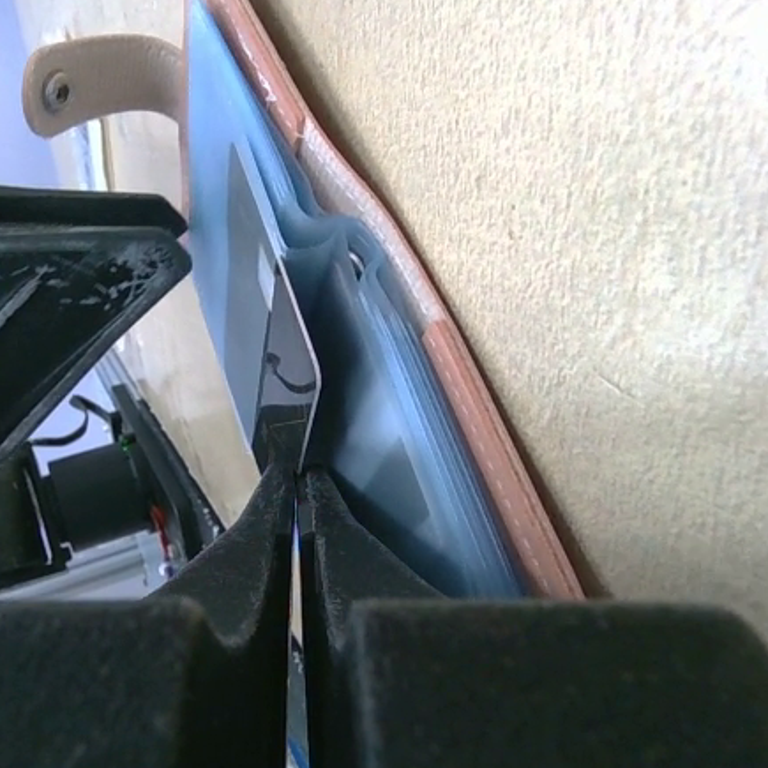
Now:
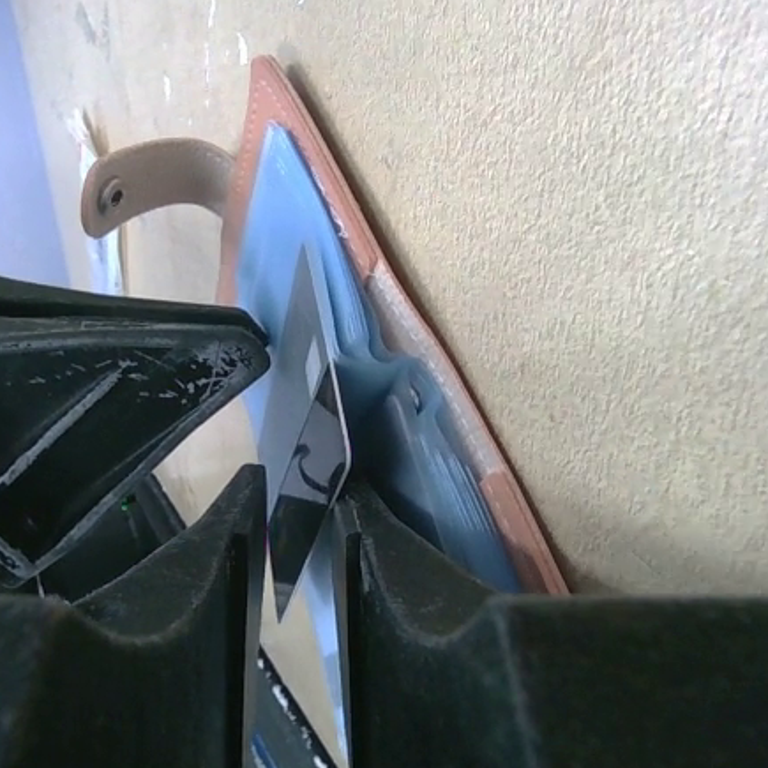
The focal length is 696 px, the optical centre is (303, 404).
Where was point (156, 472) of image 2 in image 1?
[155, 411]
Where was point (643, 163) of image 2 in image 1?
out of view
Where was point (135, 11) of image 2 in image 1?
out of view
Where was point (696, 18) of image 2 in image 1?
out of view
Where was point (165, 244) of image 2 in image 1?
[144, 156]
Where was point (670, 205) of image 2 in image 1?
out of view
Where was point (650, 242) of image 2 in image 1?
out of view
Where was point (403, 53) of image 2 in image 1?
out of view
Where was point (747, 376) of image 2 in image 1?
[723, 111]
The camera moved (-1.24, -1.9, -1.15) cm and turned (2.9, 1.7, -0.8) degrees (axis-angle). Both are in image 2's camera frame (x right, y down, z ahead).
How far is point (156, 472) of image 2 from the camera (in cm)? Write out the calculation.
Same point in image 1: (155, 411)
Lens distortion: small
Corrected for the turn = (155, 411) rotated by (-2.9, -1.7, 0.8) degrees = (133, 444)
Shift in y = 444 - 472 = -28 px
Pixels from centre = 444 - 404 = 40 px
Depth = (focal length * move down - pixels from centre * move ahead) / shift = (696 * (-1.9) - 40 * (-1.15)) / (-28) = (-1322.4 - (-46)) / (-28) = -1276.4 / (-28) = 45.6 cm
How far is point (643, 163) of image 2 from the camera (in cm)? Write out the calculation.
Same point in image 1: out of view, so can't triangulate
Depth by eye ~ 7.8 cm
